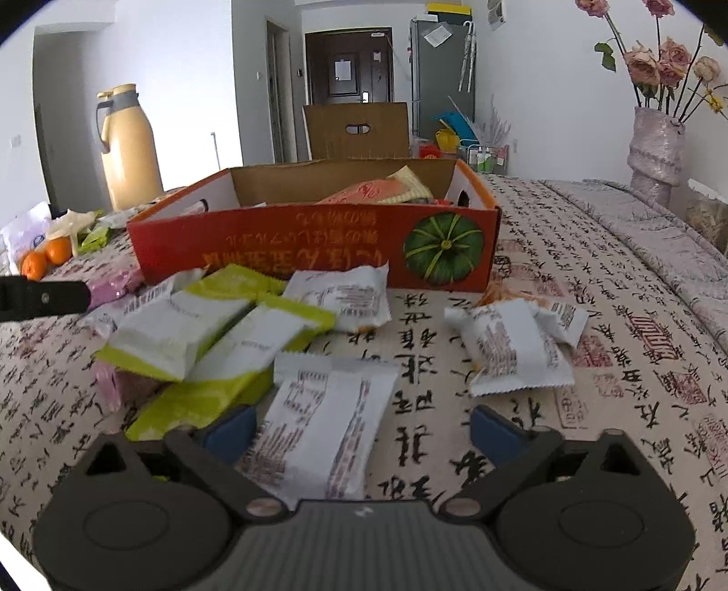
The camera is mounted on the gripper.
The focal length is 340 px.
Which of these is closer to the viewer: point (601, 351) or point (277, 265)? Reply in plain English.

Of point (601, 351) and point (277, 265), the lower depth value goes to point (601, 351).

what is distance of point (230, 362) to the camera
Reply in plain English.

Measured from the camera, point (230, 362) is 0.167 m away.

How far from the camera would you say point (442, 73) is? Reply in plain English.

Point (442, 73) is at a depth of 2.295 m.

Which of point (522, 147) or point (255, 308) is the shorter distance from the camera? Reply in plain English.

Checking point (522, 147) against point (255, 308), the one with less depth is point (255, 308).

Find the distance between point (336, 231) and the camera. Reply in plain English.

From the viewpoint of this photo, point (336, 231) is 0.238 m away.

Give the 3D distance separating point (336, 231) and point (255, 308). Reply in plain English.

Measured point to point, point (336, 231) and point (255, 308) are 0.080 m apart.

